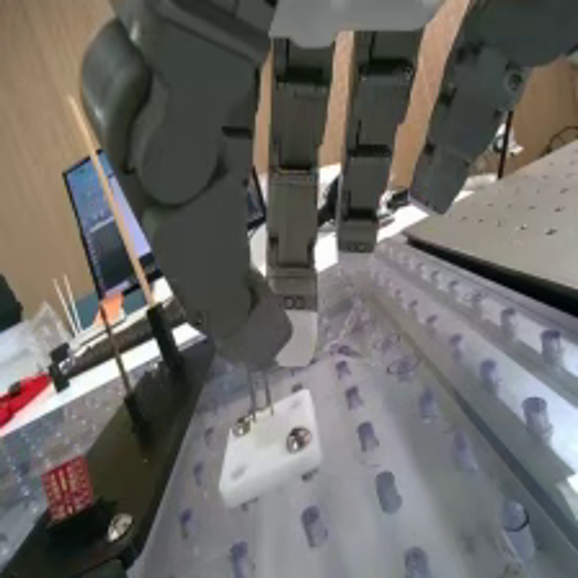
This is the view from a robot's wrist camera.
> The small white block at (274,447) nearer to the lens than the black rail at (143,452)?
Yes.
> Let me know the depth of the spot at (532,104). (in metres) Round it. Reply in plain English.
2.68m, roughly.
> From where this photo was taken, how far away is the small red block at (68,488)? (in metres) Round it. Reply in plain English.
0.15m.
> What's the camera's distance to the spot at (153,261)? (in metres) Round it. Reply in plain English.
It's 1.01m away.
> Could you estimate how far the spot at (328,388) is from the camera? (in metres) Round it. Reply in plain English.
Maybe 0.17m.
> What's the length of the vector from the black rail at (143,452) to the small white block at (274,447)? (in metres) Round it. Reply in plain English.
About 0.09m apart.
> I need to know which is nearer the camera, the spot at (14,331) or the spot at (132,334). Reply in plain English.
I'd say the spot at (132,334).
